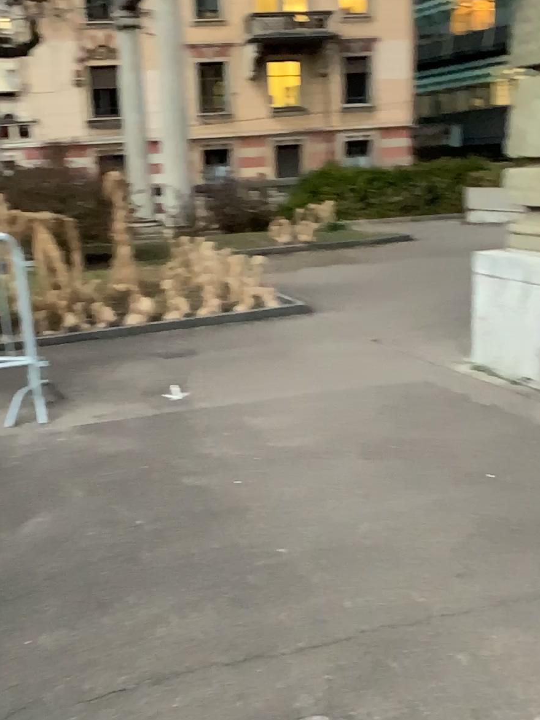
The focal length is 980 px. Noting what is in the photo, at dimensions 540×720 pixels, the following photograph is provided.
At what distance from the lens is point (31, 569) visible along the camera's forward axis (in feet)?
11.9

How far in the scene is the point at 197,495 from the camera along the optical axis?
4.31 m

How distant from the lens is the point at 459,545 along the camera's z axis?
3.55m

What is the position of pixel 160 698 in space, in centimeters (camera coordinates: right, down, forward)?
(-30, 93, 268)

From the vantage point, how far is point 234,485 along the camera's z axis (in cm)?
438

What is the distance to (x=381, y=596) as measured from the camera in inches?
126

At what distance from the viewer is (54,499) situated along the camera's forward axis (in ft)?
14.3

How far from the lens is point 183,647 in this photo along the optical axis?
296cm

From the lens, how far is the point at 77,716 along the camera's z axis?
2.61 m

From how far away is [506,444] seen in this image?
4646mm

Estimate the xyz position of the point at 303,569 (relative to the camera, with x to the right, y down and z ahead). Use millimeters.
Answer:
(118, 744, 3479)
